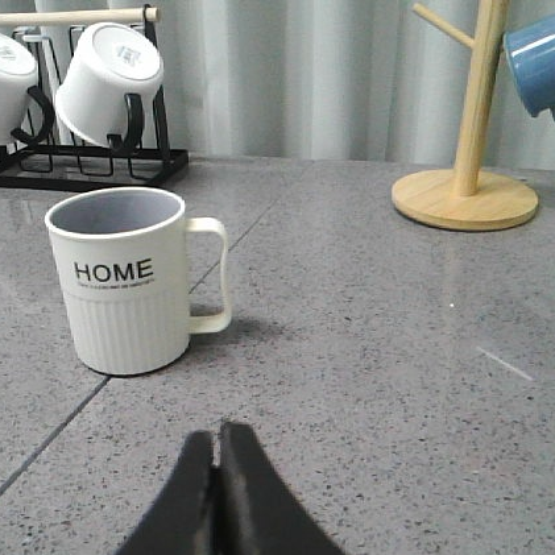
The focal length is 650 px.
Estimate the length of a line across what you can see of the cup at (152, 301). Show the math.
True size ≈ 11.6 cm
Edge pixels: (125, 187), (167, 364)
Size in the image = √((167 − 125)² + (364 − 187)²) = 182 px
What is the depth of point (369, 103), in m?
0.744
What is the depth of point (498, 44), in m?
0.536
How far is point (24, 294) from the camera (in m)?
0.506
